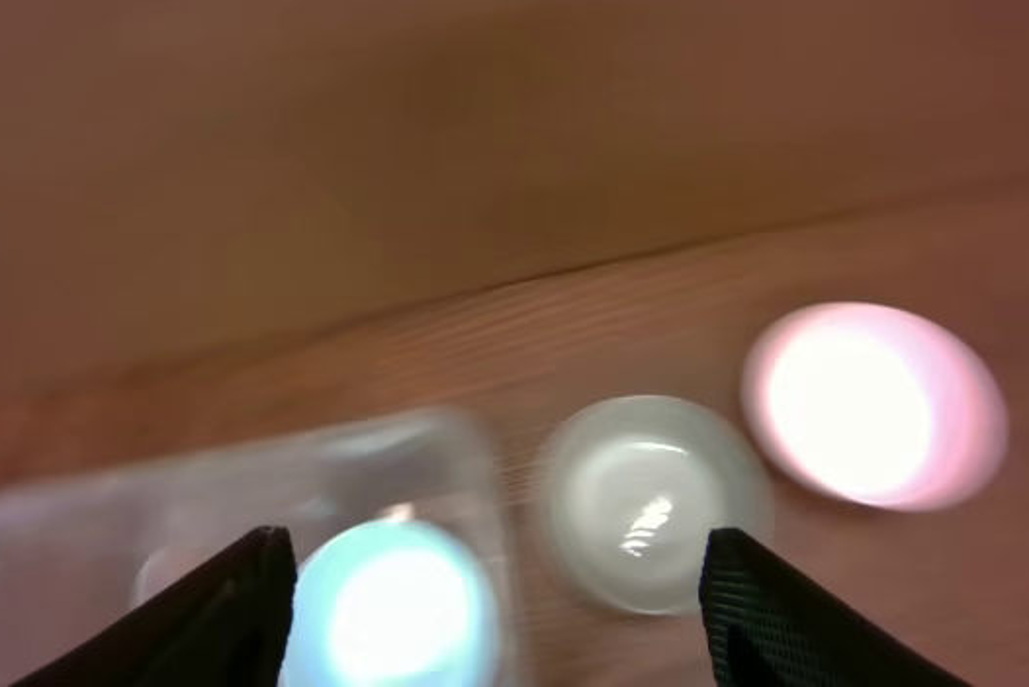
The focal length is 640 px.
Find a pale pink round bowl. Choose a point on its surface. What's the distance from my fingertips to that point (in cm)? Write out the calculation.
Where the fingertips would meet: pixel (486, 565), depth ≈ 9.5 cm
Pale pink round bowl: pixel (873, 396), depth ≈ 39.4 cm
Forward = object depth - fingertip depth = 39.4 - 9.5 = 29.9 cm
Right of the fingertips ≈ 24.1 cm
Down from the fingertips ≈ 0.5 cm
Distance = √(forward² + right² + down²) = √(29.9² + 24.1² + 0.5²) = 38.4 cm
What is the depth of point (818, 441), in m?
0.391
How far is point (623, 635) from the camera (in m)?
0.368
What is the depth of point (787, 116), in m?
0.346
